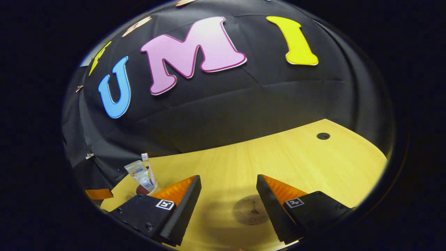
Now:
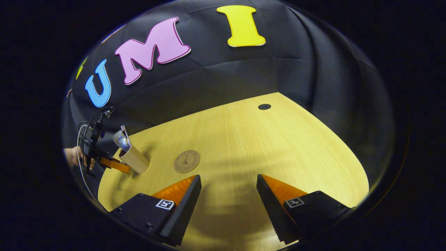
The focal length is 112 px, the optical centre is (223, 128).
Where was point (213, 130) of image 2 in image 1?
[281, 167]
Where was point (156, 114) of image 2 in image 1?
[188, 140]
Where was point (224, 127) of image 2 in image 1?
[294, 162]
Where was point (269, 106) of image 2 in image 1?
[328, 135]
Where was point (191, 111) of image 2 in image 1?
[235, 139]
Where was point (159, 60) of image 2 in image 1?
[203, 66]
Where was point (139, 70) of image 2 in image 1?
[174, 77]
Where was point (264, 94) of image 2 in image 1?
[315, 121]
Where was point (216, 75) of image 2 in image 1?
[274, 97]
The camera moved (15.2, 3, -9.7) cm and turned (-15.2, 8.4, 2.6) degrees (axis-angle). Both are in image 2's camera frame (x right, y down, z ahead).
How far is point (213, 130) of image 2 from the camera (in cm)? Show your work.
Same point in image 1: (281, 167)
Lens distortion: too large to triangulate
Depth by eye ≈ 39.0 cm
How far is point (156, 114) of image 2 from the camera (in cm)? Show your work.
Same point in image 1: (188, 140)
Lens distortion: too large to triangulate
Depth by eye ≈ 55.0 cm
